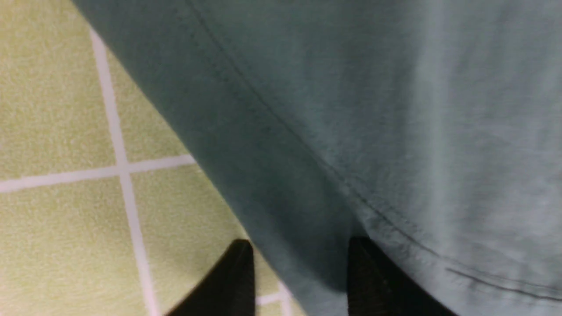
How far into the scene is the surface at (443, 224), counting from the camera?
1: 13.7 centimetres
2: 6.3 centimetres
1: 13.7 centimetres
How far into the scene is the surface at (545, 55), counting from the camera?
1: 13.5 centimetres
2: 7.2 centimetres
1: 13.5 centimetres
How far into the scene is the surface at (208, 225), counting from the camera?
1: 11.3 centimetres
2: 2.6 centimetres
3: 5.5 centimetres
1: 11.3 centimetres
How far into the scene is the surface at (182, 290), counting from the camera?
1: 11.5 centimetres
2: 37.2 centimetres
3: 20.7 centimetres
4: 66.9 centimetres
1: 11.5 centimetres
